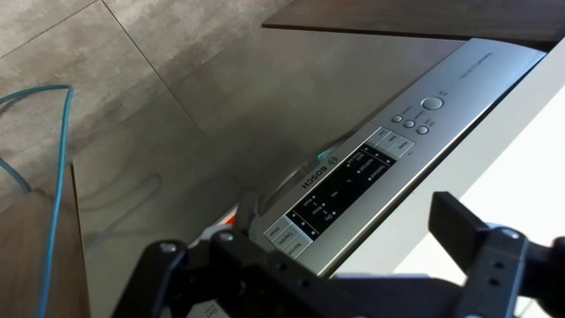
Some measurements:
<question>What's the straight distance from the black display at pixel (341, 192) over to the round button at pixel (432, 104)? Tell me briefly.</question>
<answer>They're about 15.3 centimetres apart.</answer>
<question>Answer this for the image: point (170, 86) closer to the camera than the round button at pixel (432, 104)?</question>
<answer>No.</answer>
<question>depth of point (444, 242)
Tell me briefly.</question>
<answer>Depth: 14.7 centimetres.</answer>
<question>From the viewpoint of this shot, is the black display at pixel (341, 192) under 25 centimetres away?</question>
<answer>No.</answer>
<question>Identify whichever of point (111, 294) and point (154, 33) lies farther from the camera. Tell me briefly.</question>
<answer>My answer is point (154, 33).</answer>
<question>camera to point (522, 224) distance pls
Tell me briefly.</question>
<answer>Its depth is about 32.5 centimetres.</answer>
